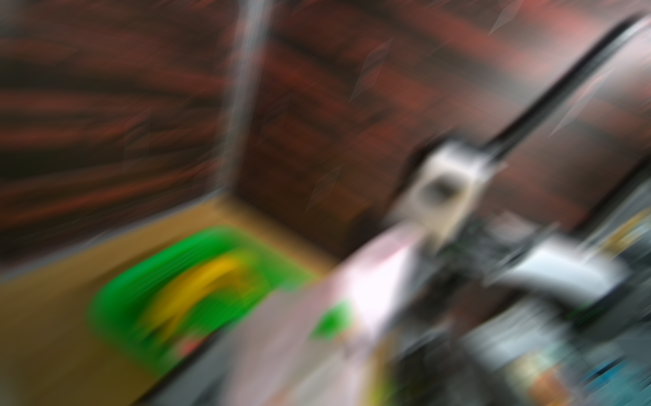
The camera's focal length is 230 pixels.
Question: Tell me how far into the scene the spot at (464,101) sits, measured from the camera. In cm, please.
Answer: The scene depth at the spot at (464,101) is 54.3 centimeters.

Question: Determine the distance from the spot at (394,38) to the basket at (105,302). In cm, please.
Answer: Measured in 3D, the distance from the spot at (394,38) to the basket at (105,302) is 73.2 centimeters.

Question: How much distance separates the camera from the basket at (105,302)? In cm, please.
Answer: The scene depth at the basket at (105,302) is 33.8 centimeters.

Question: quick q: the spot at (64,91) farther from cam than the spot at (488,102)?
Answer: no

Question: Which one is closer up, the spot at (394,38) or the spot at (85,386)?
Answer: The spot at (394,38) and the spot at (85,386) differ in depth, and the closer of them is the spot at (85,386).

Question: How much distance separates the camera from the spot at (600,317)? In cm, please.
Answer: In camera coordinates, the spot at (600,317) has a depth of 31.3 centimeters.

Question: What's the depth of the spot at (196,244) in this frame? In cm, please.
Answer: The distance from the camera to the spot at (196,244) is 49.4 centimeters.

